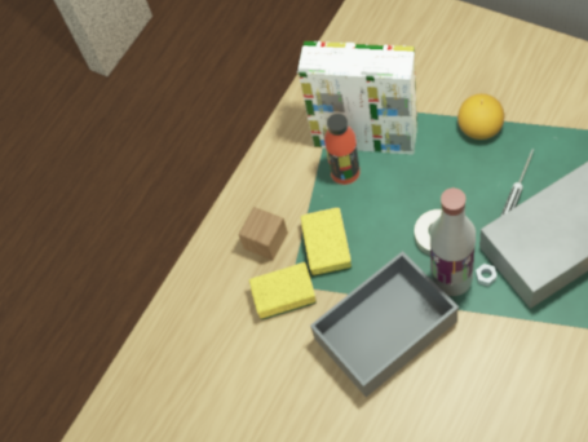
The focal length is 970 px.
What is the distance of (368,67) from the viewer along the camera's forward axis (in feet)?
4.430

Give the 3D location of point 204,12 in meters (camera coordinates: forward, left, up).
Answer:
(2.760, 0.255, 0.596)

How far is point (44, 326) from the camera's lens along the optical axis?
7.727 feet

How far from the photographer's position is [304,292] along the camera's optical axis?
4.547 feet

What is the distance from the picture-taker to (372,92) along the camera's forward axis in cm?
137.6

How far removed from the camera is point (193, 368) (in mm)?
1388

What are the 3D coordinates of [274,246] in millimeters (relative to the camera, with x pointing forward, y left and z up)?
(1434, 29, -37)

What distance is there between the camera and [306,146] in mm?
1540

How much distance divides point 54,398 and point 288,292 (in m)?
1.078

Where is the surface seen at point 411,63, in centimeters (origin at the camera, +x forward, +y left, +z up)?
(134.4, -16.3, 21.8)

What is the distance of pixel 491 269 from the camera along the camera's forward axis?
1383mm

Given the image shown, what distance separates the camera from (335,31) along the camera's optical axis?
164.2 cm

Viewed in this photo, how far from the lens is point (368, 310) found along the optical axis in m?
1.390
